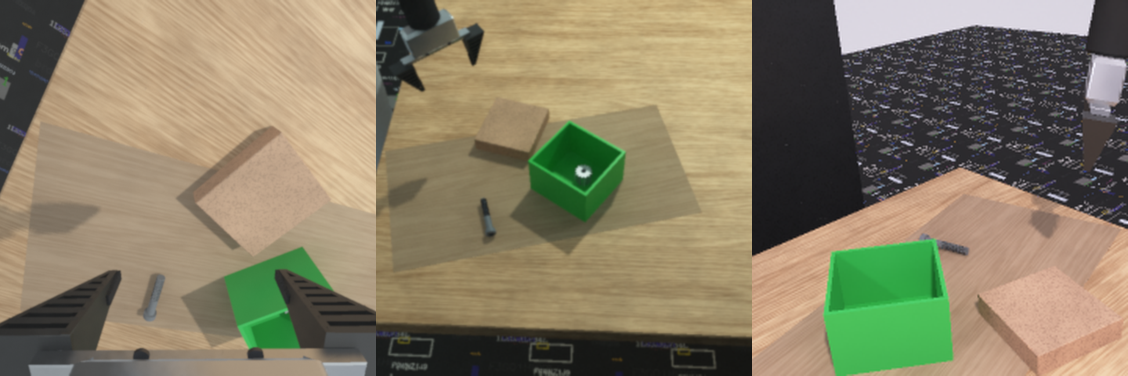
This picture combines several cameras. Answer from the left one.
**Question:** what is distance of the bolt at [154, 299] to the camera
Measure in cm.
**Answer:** 32.5 cm

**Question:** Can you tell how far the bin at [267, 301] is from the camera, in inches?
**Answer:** 11.2 in

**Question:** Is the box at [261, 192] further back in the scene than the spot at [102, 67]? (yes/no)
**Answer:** yes

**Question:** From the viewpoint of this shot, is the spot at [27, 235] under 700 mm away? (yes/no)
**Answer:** yes

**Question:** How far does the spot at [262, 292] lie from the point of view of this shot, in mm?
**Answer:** 294 mm

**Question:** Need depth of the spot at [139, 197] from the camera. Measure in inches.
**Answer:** 11.0 in

